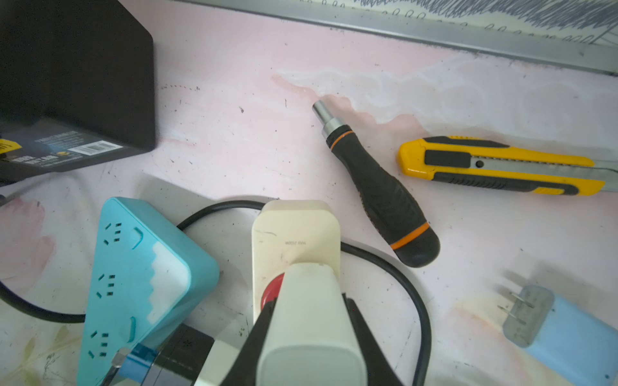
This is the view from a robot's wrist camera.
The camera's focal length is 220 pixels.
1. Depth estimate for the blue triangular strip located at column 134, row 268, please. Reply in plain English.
Roughly 0.180 metres.
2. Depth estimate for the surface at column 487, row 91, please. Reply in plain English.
Roughly 0.190 metres.
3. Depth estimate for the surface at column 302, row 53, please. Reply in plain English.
Roughly 0.229 metres.
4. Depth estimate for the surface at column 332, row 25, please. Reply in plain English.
Roughly 0.233 metres.
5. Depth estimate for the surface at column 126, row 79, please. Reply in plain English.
Roughly 0.213 metres.
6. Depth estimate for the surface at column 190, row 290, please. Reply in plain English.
Roughly 0.163 metres.
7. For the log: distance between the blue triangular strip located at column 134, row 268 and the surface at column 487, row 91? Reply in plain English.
~0.335 metres
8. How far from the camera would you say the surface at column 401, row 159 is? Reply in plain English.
Approximately 0.180 metres.
